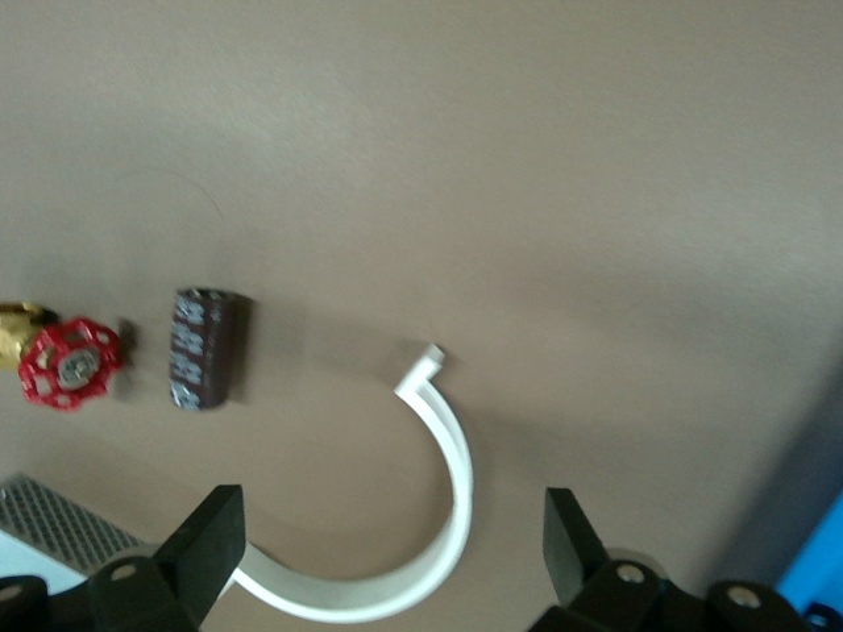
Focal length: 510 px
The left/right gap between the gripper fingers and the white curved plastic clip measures 62 mm left.
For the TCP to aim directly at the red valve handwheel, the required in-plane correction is 175 mm left and 32 mm up.
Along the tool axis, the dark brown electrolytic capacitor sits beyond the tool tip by 97 mm.
